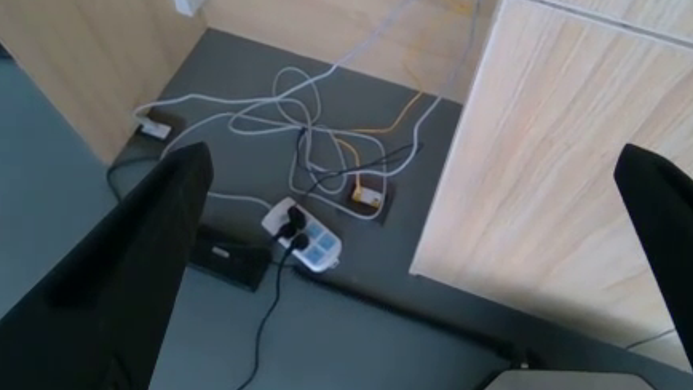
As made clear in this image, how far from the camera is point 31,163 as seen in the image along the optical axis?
1146mm

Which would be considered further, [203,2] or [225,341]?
[203,2]

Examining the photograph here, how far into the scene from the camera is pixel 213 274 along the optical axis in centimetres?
101.9

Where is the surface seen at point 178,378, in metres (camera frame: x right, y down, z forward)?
(-0.292, 0.319, 0.962)

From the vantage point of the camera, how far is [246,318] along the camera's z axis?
3.279 ft

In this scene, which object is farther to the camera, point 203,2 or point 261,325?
point 203,2

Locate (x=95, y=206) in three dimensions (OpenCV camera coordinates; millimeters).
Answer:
(-504, 23, 1109)

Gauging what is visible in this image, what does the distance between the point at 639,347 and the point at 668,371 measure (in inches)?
3.53

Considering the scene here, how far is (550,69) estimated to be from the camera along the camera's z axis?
458mm

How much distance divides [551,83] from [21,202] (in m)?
1.06

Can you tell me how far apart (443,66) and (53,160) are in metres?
0.84

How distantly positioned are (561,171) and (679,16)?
0.757 feet

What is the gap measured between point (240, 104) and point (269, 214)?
10.87 inches

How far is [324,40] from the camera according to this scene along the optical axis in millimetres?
1161

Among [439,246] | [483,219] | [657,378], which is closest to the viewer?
[483,219]

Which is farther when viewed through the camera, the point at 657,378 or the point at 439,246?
the point at 657,378

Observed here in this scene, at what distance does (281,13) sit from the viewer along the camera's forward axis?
113.8 centimetres

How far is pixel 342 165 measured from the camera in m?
1.12

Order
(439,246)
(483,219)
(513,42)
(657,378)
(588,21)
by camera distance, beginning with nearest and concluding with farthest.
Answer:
(588,21)
(513,42)
(483,219)
(439,246)
(657,378)

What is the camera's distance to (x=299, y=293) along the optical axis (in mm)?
1017

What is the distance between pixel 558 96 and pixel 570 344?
2.141ft

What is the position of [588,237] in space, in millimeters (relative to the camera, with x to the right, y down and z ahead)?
(312, 54, 668)

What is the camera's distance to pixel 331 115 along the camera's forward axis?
1160mm
